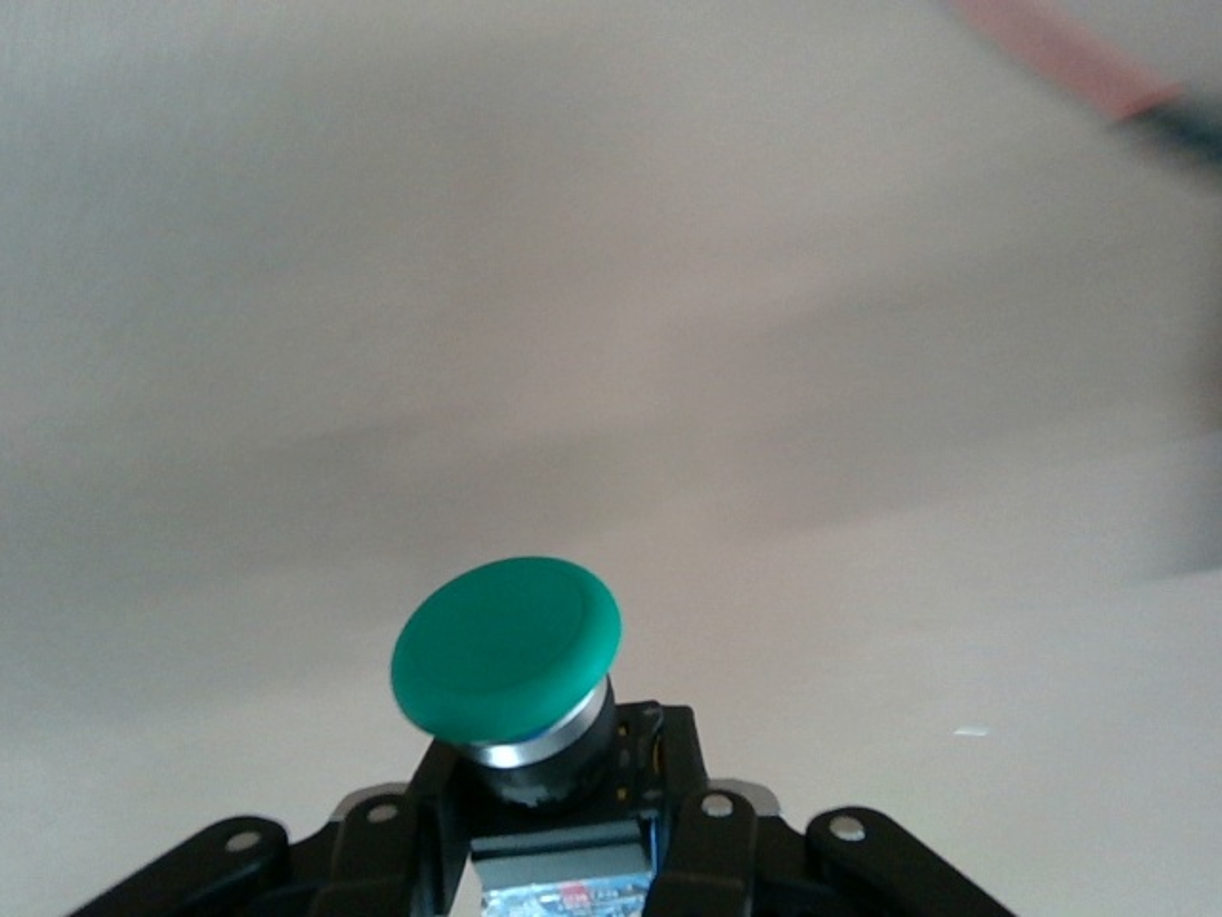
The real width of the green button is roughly 36 mm.
